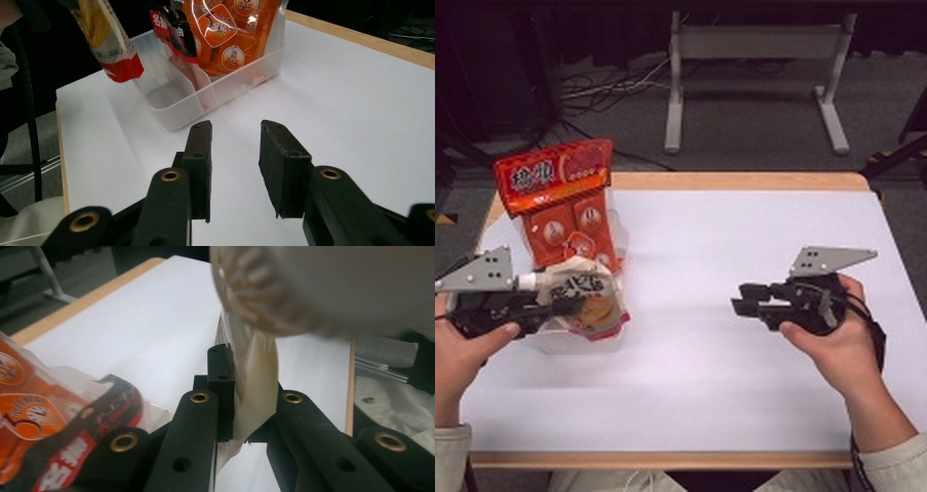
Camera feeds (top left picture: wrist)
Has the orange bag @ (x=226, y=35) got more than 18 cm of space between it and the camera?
Yes.
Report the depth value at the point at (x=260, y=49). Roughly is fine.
About 34 cm.
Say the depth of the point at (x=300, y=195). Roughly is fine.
About 8 cm.
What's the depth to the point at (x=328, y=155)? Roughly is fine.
About 25 cm.
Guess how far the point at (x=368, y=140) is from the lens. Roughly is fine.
About 26 cm.
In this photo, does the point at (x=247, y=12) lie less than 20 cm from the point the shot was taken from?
No.
